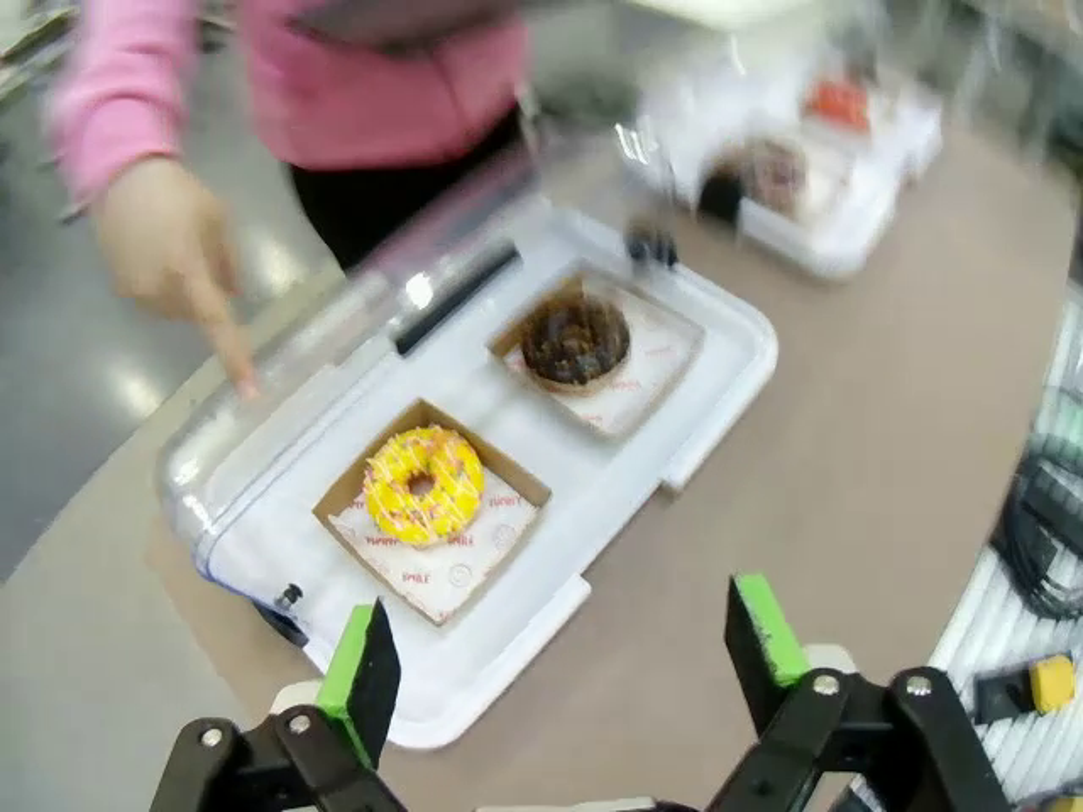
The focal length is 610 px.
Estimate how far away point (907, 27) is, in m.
2.442
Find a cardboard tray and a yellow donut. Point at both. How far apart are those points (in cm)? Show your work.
Cardboard tray: pixel (437, 579), depth ≈ 45.3 cm
Yellow donut: pixel (423, 477), depth ≈ 47.7 cm
Gap across the image ≈ 7.7 cm
Depth gap = 47.7 - 45.3 = 2.4 cm
Straight-line distance = √(gap across the image² + depth gap²) = √(7.7² + 2.4²) = 8.1 cm
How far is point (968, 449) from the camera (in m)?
0.466
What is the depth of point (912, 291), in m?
0.551
